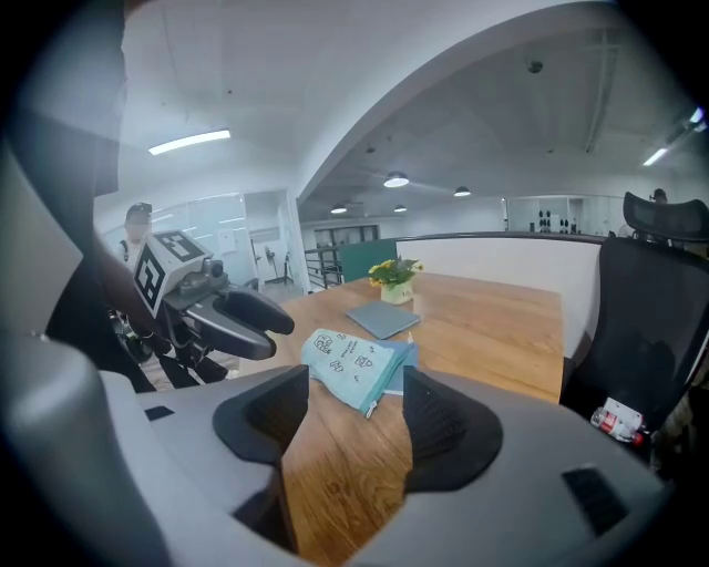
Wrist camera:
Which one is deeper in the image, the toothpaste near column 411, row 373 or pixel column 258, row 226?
I can't tell, because I don't see any toothpaste.

Estimate depth: pixel column 373, row 282.
Roughly 0.7 m.

Is pixel column 326, row 403 located more distant from the camera compared to pixel column 448, row 182? (Y/N)
N

